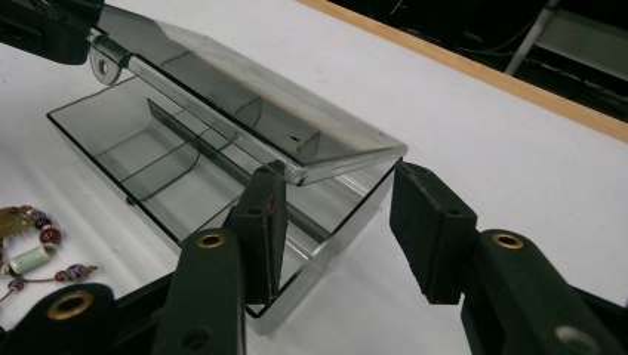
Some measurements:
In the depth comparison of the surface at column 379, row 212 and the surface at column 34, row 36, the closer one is the surface at column 34, row 36.
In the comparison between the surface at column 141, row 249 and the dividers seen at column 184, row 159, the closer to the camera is the surface at column 141, row 249.
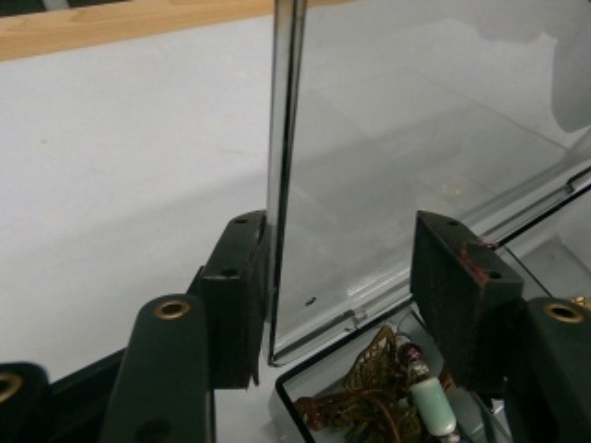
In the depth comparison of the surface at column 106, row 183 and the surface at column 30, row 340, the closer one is the surface at column 30, row 340.
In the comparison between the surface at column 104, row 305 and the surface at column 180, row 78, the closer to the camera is the surface at column 104, row 305.
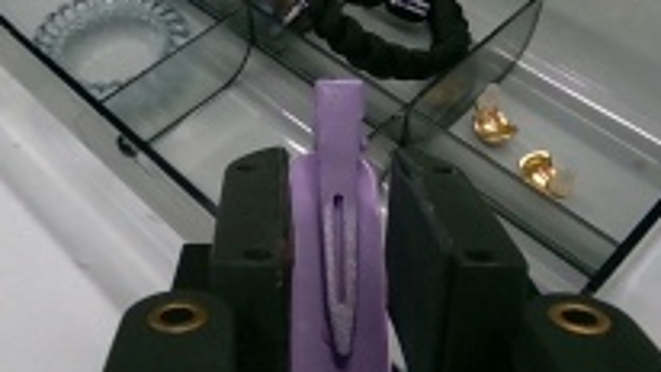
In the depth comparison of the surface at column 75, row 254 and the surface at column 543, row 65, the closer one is the surface at column 75, row 254.
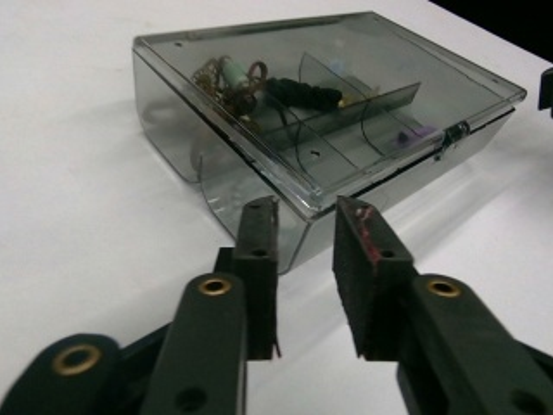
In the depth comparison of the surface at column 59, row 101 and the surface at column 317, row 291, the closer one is the surface at column 317, row 291.
